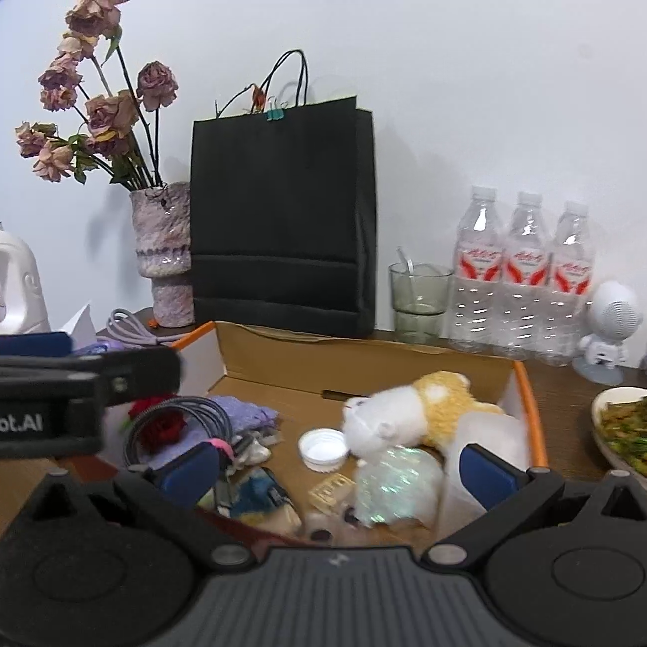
Assuming the lens faces south, is the plush toy east or west of the red flower seen at <160, 423>?
A) east
B) west
B
In a horizontally mirrored copy of this shot, the red flower seen at <160, 423> sits on which side of the small yellow block seen at <332, 493>, right or left?
A) left
B) right
B
